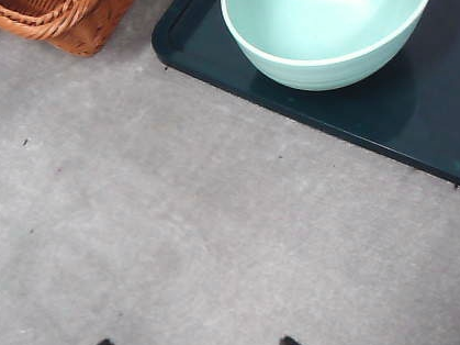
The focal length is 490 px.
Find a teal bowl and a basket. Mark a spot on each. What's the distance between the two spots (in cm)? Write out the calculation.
Teal bowl: pixel (315, 31), depth ≈ 34.3 cm
Basket: pixel (71, 11), depth ≈ 33.4 cm
Difference across the image ≈ 16.6 cm
Depth difference = 34.3 - 33.4 = 0.9 cm
Straight-line distance = √(difference across the image² + depth difference²) = √(16.6² + 0.9²) = 16.6 cm
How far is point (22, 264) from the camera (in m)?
0.34
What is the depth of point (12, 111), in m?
0.40
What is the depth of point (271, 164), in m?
0.32
